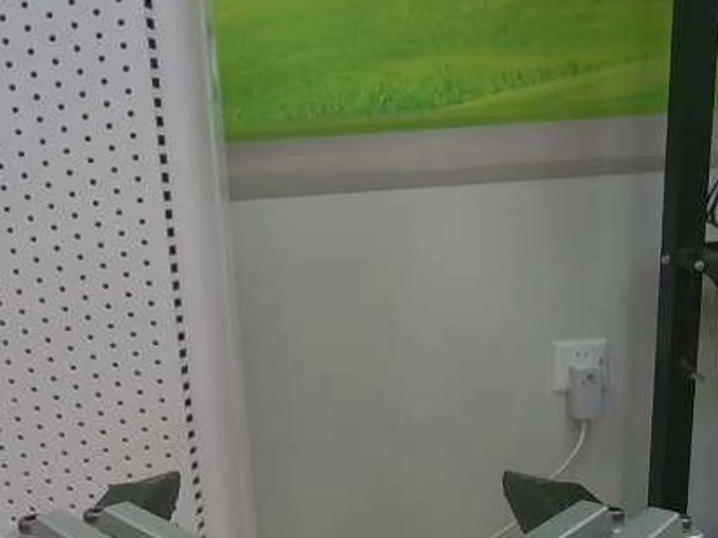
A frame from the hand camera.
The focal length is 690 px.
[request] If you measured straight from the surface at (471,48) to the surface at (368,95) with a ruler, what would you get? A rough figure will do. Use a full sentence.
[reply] The surface at (368,95) lies at a distance from the surface at (471,48) of about 162 millimetres.
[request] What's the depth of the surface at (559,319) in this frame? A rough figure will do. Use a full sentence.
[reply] Judging by eye, the surface at (559,319) is 1107 millimetres from the camera.
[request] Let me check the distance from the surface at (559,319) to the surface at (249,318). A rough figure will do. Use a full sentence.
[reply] The real-world distance between the surface at (559,319) and the surface at (249,318) is approximately 485 millimetres.
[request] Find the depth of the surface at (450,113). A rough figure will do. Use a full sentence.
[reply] The distance between the lens and the surface at (450,113) is 1047 millimetres.
